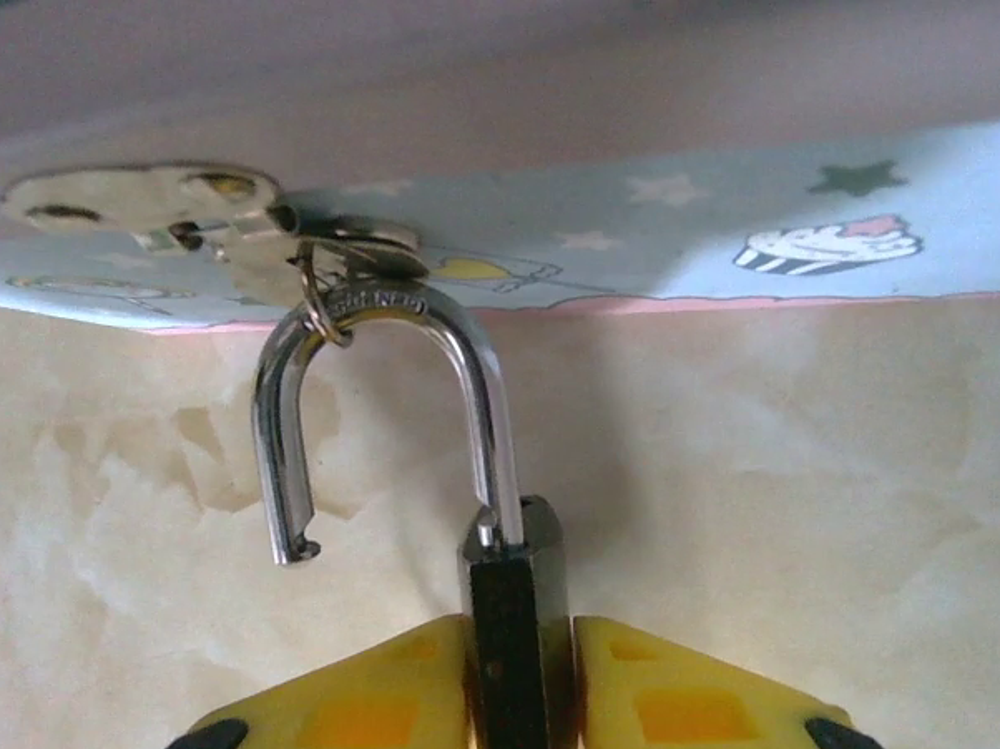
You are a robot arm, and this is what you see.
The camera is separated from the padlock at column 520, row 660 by 2.9 inches.
